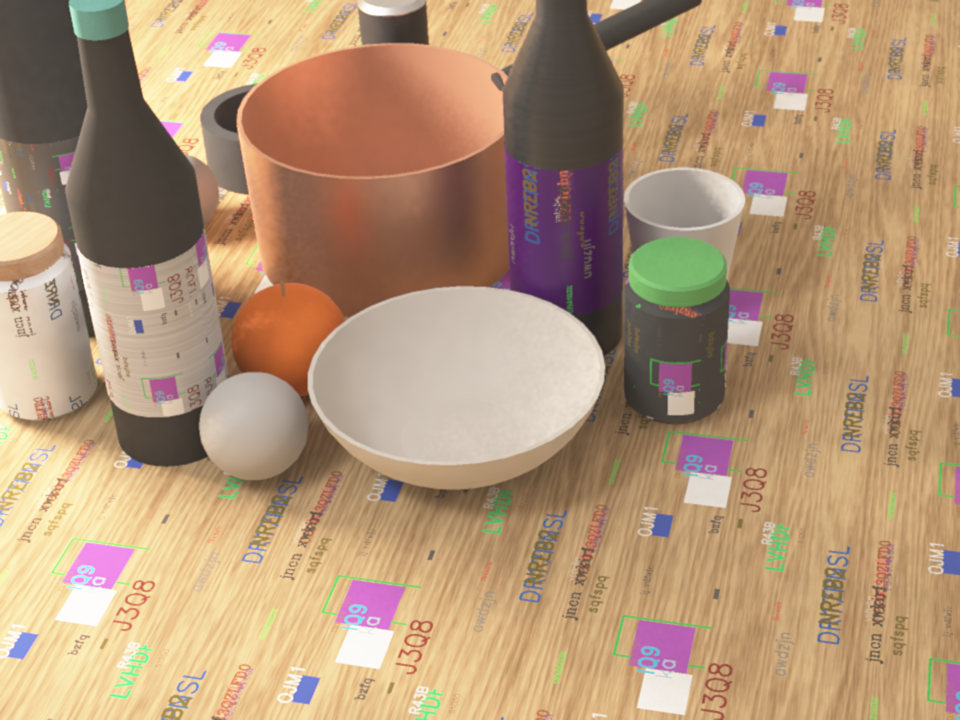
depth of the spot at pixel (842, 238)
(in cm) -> 128.5cm.
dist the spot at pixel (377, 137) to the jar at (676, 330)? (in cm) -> 38.5cm.
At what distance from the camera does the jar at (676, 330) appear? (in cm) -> 106.7cm.
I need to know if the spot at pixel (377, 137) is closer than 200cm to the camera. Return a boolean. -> True
